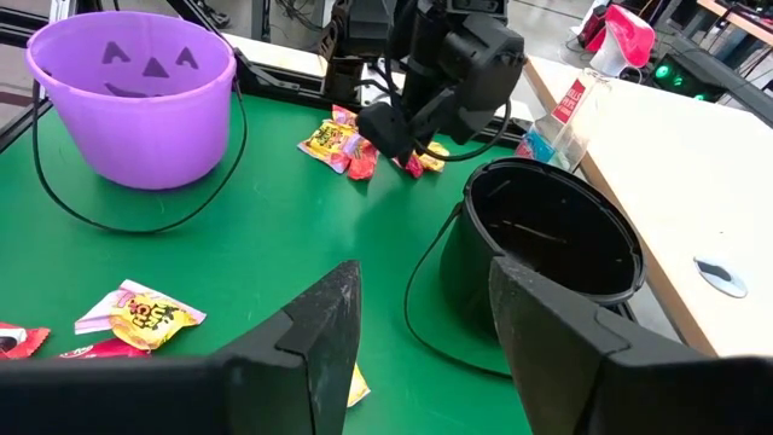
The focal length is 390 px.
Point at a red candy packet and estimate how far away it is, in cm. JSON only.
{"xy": [22, 340], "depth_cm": 29.0}
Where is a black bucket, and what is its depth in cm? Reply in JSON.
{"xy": [538, 218], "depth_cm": 46.0}
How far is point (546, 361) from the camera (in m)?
0.075
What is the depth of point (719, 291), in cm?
53.1
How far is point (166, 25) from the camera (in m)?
0.449
